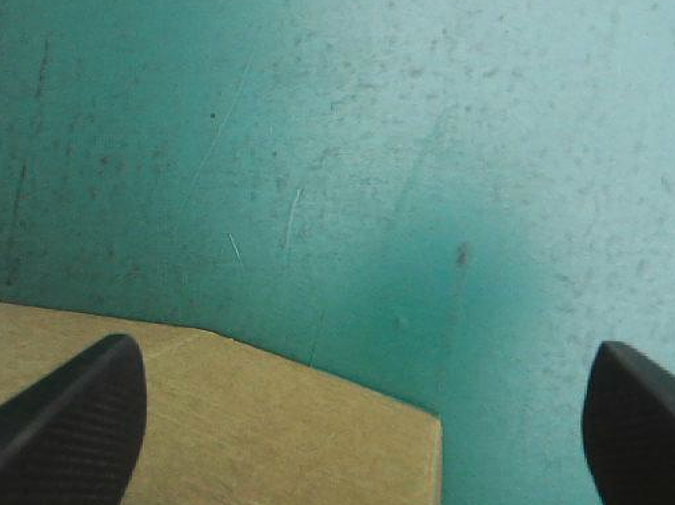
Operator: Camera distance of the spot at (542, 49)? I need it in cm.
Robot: Around 25.5 centimeters
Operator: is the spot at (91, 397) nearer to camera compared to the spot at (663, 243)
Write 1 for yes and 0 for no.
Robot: 1
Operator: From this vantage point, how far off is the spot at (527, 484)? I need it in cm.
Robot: Around 26.7 centimeters
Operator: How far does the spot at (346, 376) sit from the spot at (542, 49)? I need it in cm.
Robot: Around 15.4 centimeters
